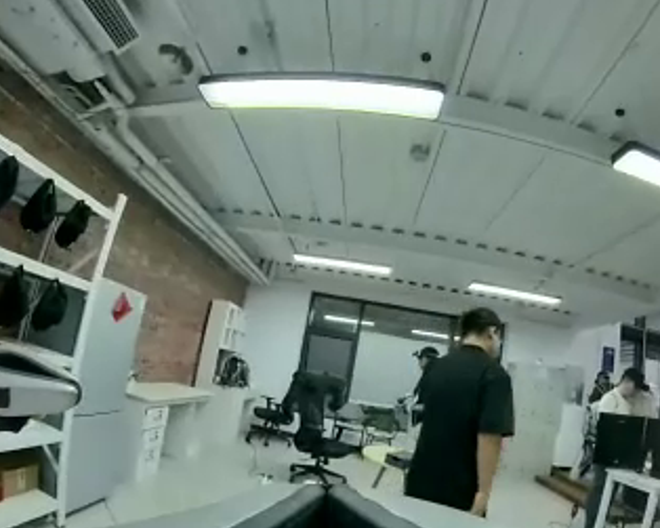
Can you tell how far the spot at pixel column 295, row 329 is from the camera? Somewhere near 4.92 m.
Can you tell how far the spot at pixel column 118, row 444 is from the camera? Somewhere near 1.77 m.
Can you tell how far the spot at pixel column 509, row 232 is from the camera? Somewhere near 3.12 m.
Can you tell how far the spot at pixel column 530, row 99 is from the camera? Somewhere near 1.67 m.
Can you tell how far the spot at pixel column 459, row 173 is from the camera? Somewhere near 2.52 m.
